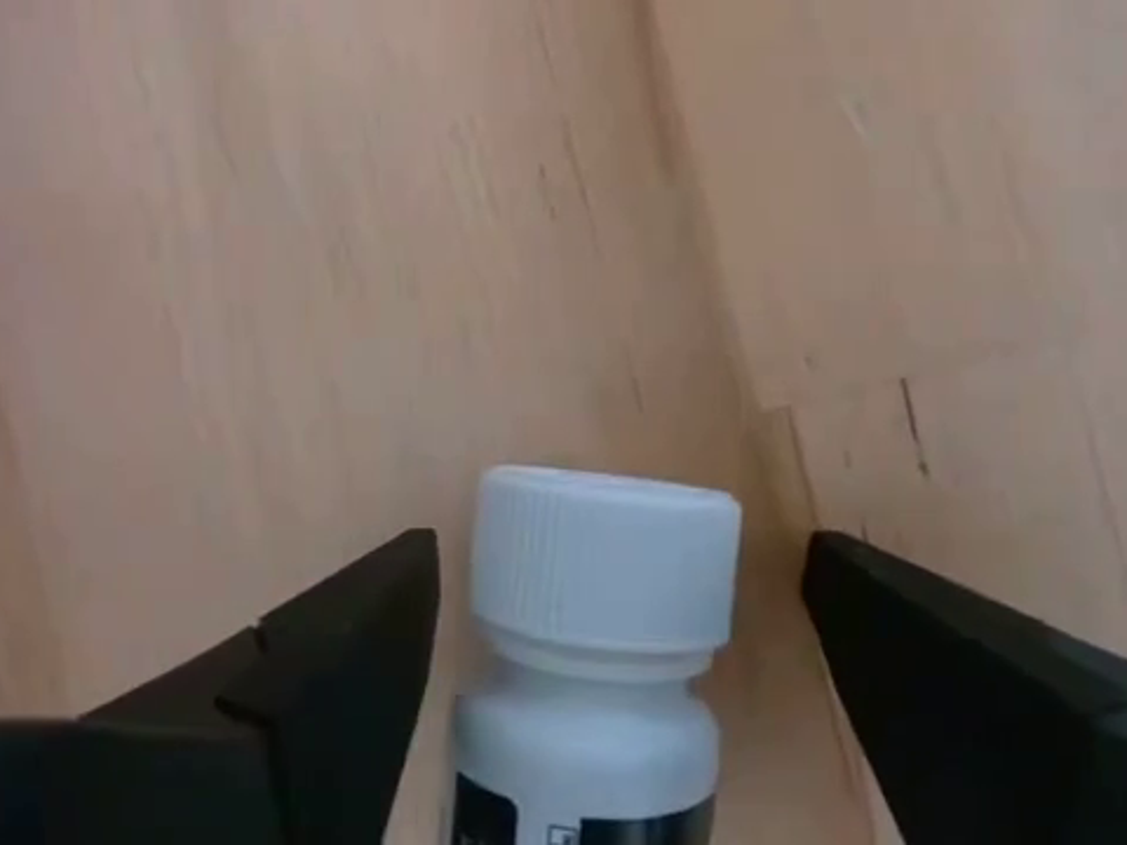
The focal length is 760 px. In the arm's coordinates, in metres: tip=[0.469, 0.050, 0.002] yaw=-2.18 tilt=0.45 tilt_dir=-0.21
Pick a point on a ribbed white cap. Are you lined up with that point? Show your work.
Ribbed white cap: at (604, 557)
Spot straight below the gripper: (633, 559)
Gap right in the image ≈ -0.001 m
Gap up in the image ≈ 0.003 m
Image right, in the arm's axes = (cos(yaw), sin(yaw)) = (cos(-2.18), sin(-2.18)) = (-0.572, -0.820)
Image up, in the arm's axes = (-sin(yaw), cos(yaw)) = (0.820, -0.572)
Move = gap right × image right + gap up × image up = -0.001 × (-0.572, -0.820) + 0.003 × (0.820, -0.572) = (0.003, -0.001) m
New position = tip + move = (0.469, 0.050) + (0.003, -0.001) = (0.472, 0.049) m
Length of the move = √(0.003² + (-0.001)²) = 0.003 m
Lined up (within 0.02 m)? 0.003 < 0.02, so yes
